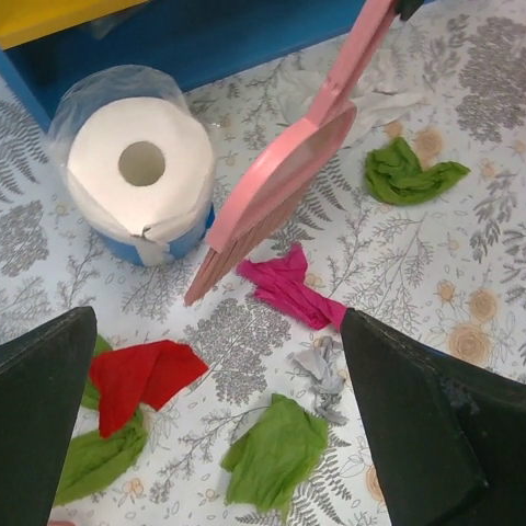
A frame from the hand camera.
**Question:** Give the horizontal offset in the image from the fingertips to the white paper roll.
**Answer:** left: 60mm

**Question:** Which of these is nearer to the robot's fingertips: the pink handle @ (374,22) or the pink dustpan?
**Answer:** the pink dustpan

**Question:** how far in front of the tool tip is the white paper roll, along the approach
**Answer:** approx. 185mm

